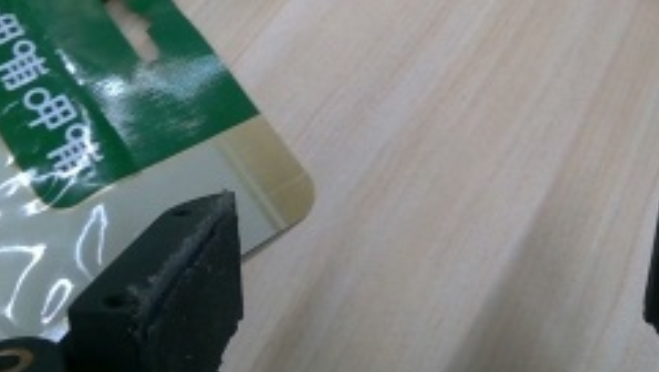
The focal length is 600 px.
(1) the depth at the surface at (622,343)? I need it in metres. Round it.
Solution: 0.12
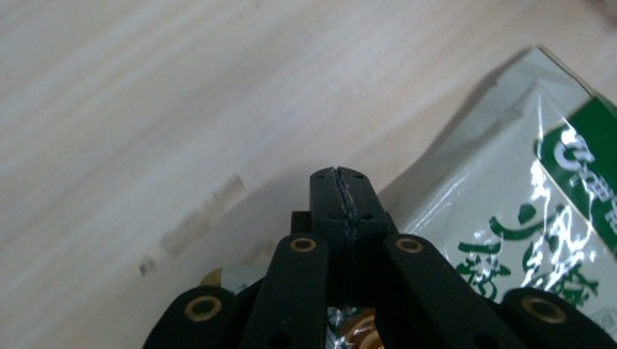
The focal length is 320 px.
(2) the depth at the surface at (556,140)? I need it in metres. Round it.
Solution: 0.13
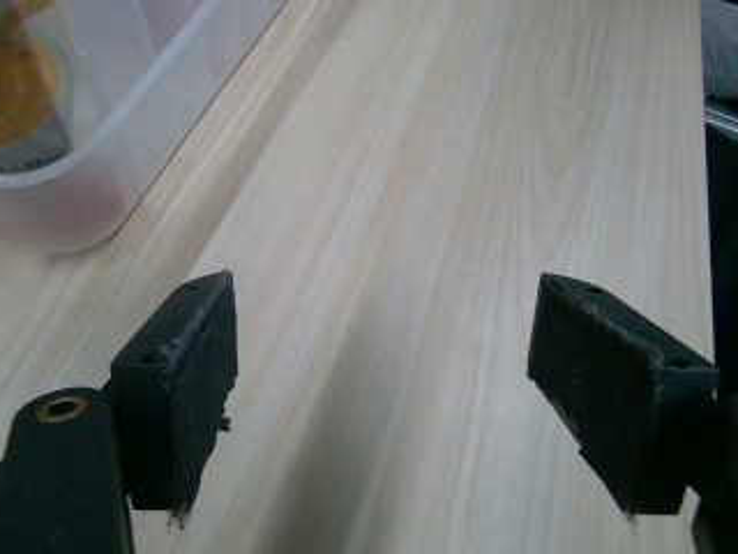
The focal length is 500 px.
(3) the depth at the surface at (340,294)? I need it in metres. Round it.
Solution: 0.18
